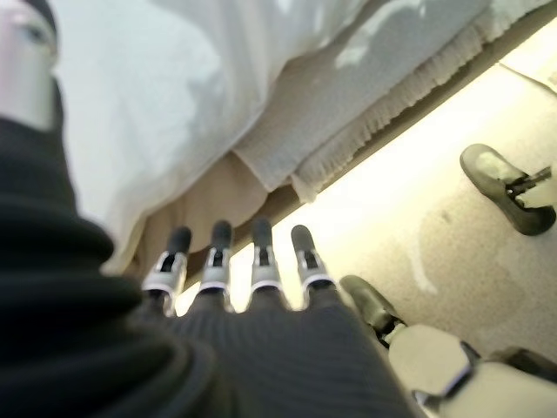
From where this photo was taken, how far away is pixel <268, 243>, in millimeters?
approx. 130 millimeters

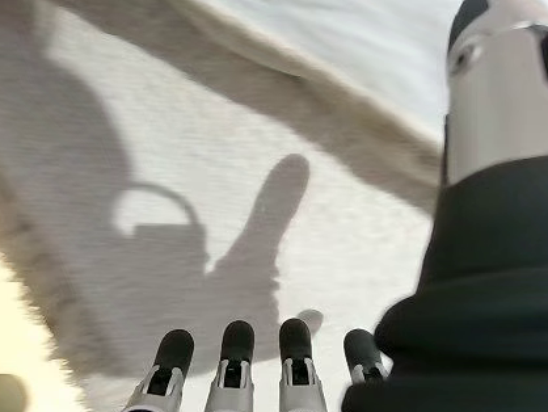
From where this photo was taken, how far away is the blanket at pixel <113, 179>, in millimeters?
approx. 209 millimeters

